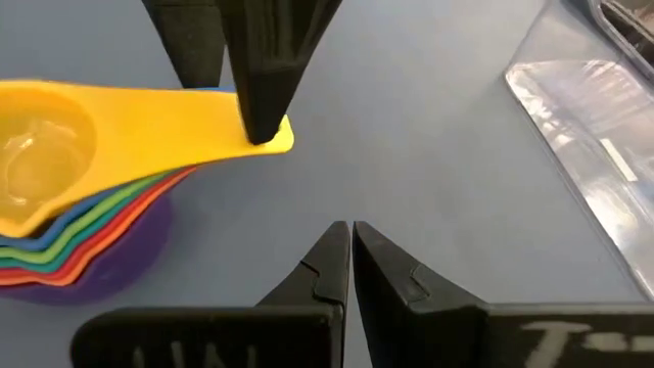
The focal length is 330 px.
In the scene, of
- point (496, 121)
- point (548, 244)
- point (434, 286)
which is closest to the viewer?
point (434, 286)

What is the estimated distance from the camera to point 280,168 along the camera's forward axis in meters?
0.204

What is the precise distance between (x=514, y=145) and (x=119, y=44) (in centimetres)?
29.1

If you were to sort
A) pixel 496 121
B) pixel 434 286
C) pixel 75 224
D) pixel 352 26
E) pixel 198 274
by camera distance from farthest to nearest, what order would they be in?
pixel 352 26, pixel 496 121, pixel 198 274, pixel 75 224, pixel 434 286

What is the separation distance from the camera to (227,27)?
0.107 m

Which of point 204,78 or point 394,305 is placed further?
point 204,78

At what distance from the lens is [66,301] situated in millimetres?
152

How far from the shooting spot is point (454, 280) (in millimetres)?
184

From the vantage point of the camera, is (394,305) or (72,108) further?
(72,108)

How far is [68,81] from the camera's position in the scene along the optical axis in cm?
21.4

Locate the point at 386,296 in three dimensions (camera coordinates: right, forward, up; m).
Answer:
(0.013, 0.072, -0.024)

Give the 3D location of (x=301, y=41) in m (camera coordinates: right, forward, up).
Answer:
(-0.008, 0.122, 0.052)

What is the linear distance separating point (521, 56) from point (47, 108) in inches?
12.09

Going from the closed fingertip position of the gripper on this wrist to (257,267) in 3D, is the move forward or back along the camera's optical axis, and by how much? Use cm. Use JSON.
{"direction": "forward", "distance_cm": 6.3}

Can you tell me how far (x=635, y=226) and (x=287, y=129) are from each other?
0.237m

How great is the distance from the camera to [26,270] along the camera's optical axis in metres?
0.119

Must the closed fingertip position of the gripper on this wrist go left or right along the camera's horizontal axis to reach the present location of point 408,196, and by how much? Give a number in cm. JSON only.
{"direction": "right", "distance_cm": 4.0}

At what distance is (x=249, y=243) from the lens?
0.583 ft

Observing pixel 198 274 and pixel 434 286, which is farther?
pixel 198 274

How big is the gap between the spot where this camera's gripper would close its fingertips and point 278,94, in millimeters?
65

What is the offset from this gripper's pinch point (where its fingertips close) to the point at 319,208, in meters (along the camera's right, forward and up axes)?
(-0.014, 0.085, 0.005)

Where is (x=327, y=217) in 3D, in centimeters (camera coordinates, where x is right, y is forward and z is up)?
(0.1, 19.2, -1.9)

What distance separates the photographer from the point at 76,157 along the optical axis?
11.9 centimetres

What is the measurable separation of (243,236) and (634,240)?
245 millimetres

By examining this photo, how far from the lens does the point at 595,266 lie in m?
0.201

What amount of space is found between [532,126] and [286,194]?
0.197m

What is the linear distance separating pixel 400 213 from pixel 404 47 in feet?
0.505
